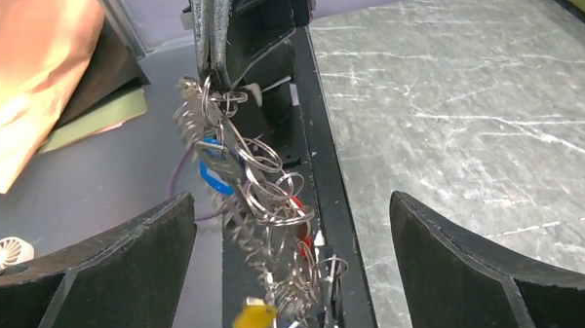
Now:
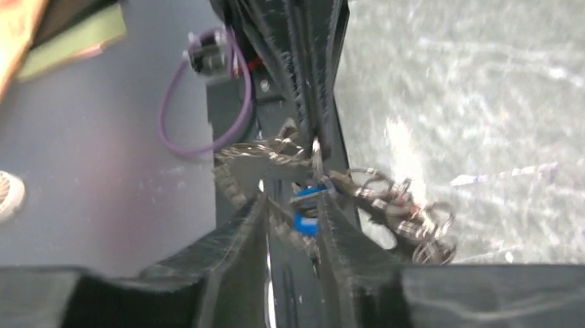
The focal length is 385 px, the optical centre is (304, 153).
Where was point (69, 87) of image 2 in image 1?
[89, 159]
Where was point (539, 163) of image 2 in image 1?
[543, 221]
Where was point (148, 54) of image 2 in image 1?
[166, 129]
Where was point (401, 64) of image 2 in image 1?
[401, 134]
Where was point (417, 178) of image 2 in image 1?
hidden
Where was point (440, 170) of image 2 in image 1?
hidden
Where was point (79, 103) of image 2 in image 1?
[97, 174]
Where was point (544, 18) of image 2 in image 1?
[530, 92]
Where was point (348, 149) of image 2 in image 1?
[354, 212]
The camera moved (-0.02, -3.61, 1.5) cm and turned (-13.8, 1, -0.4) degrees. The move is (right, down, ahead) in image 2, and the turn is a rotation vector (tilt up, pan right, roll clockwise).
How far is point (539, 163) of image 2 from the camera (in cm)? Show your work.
Same point in image 1: (543, 221)
Lens distortion: small
With the camera's turn undone = (543, 221) rotated by (13.8, -1, 0.4) degrees = (530, 129)
Disparity in y = 129 - 163 = -34 px
Pixels from centre = 129 - 153 = -24 px
Depth = (focal length * move down - pixels from centre * move ahead) / disparity = (385 * (-3.61) - (-24) * 1.5) / (-34) = (-1389.85 - (-36)) / (-34) = -1353.85 / (-34) = 39.8 cm
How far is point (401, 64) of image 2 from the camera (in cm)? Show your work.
Same point in image 1: (401, 134)
Lens distortion: small
With the camera's turn undone = (401, 134) rotated by (13.8, -1, 0.4) degrees = (398, 39)
Disparity in y = 39 - 64 = -25 px
Pixels from centre = 39 - 153 = -114 px
Depth = (focal length * move down - pixels from centre * move ahead) / disparity = (385 * (-3.61) - (-114) * 1.5) / (-25) = (-1389.85 - (-171)) / (-25) = -1218.85 / (-25) = 48.8 cm
